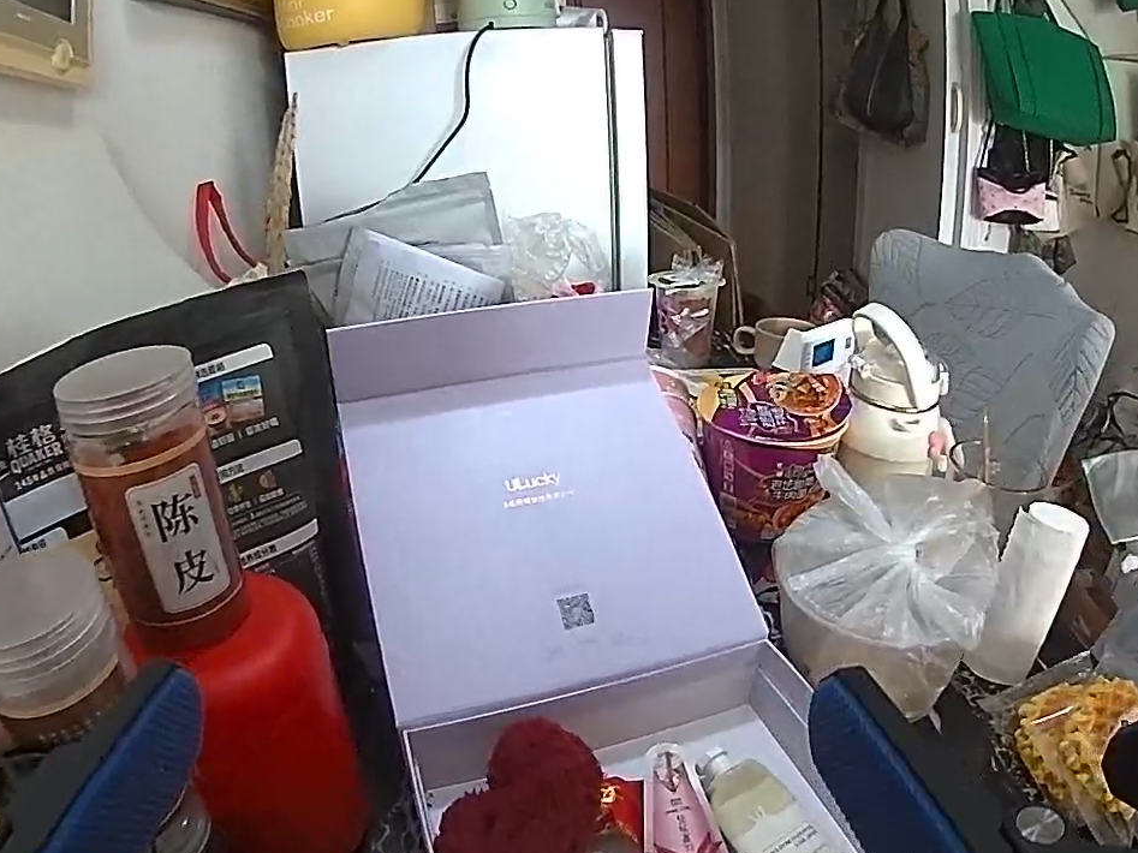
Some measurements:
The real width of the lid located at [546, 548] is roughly 9 inches.
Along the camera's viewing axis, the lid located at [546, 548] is 17 inches out.
